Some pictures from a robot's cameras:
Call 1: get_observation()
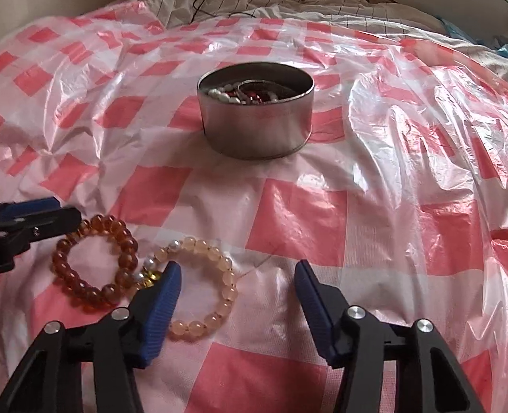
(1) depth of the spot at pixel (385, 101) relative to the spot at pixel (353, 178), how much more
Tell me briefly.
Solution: 6.8 cm behind.
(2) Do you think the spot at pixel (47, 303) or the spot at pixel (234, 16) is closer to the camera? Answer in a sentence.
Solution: That's the spot at pixel (47, 303).
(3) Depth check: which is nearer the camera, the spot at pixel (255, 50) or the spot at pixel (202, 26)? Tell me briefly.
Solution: Looks like the spot at pixel (255, 50).
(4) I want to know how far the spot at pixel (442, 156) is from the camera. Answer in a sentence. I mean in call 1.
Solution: I'd say 16.2 cm.
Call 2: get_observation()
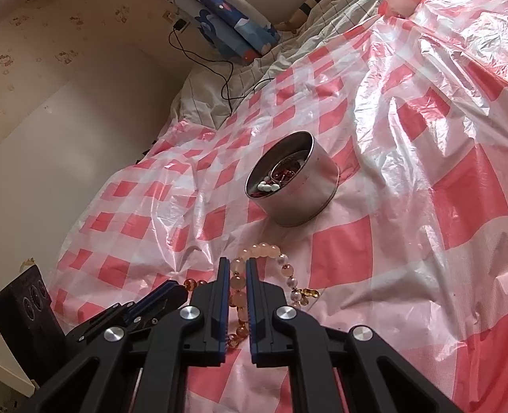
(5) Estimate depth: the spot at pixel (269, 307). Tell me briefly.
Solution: Somewhere near 8.4 cm.
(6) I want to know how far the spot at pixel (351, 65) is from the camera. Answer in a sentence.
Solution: Its depth is about 35.8 cm.
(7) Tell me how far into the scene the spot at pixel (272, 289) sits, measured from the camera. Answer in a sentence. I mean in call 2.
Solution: It's roughly 9.4 cm from the lens.
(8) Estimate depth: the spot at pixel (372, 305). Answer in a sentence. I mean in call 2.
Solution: It's 13.4 cm away.
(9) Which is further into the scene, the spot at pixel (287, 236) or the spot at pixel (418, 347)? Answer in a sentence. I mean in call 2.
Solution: The spot at pixel (287, 236) is further away.
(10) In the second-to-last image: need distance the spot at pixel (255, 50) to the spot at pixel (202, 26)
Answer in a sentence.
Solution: My estimate is 28.6 cm.
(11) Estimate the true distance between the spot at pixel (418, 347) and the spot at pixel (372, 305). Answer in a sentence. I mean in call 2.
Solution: I get 4.5 cm.
